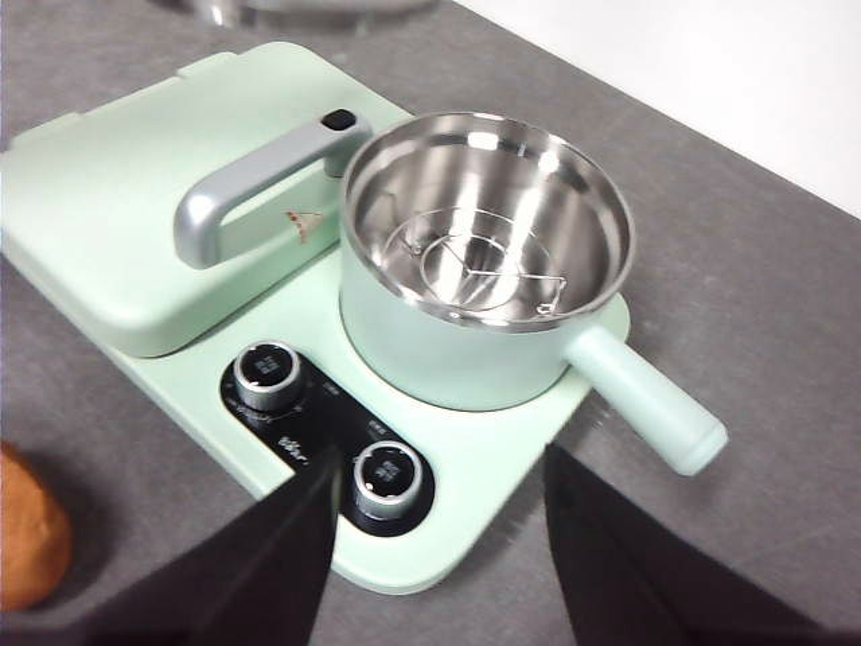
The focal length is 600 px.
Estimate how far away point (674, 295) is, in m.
0.50
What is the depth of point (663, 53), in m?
0.64
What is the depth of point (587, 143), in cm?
61.0
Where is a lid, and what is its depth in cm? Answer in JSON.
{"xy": [97, 181], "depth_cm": 35.7}
